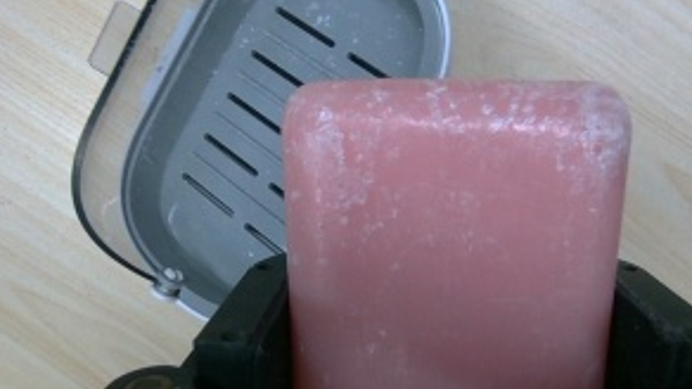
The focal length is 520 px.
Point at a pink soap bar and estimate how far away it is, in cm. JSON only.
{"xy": [456, 179], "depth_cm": 6.4}
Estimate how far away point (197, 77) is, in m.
0.176
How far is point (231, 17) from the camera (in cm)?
17.2
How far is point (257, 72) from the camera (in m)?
0.176
